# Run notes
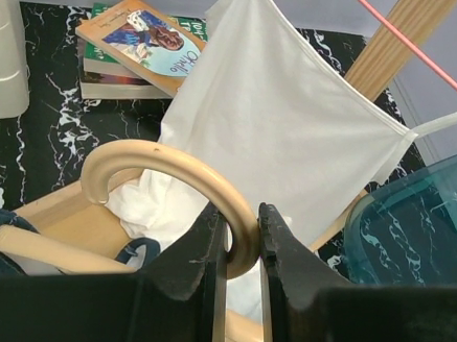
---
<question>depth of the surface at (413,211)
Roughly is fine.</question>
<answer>Approximately 0.68m.</answer>
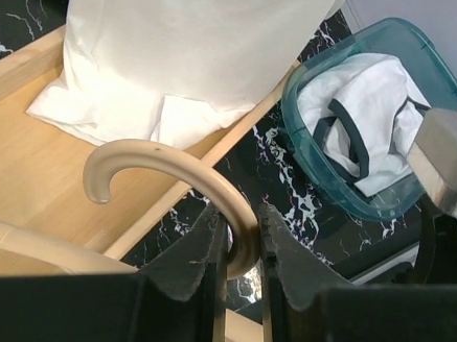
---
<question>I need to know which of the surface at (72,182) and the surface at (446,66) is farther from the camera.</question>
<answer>I'd go with the surface at (446,66).</answer>
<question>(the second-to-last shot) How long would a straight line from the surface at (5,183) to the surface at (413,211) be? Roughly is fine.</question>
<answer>Somewhere around 0.61m.</answer>
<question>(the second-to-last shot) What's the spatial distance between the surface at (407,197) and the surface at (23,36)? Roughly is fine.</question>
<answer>Estimated: 0.67m.</answer>
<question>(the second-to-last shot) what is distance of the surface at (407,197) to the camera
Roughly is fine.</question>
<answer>Approximately 0.68m.</answer>
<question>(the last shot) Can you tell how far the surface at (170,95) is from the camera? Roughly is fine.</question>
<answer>I'd estimate 0.53m.</answer>
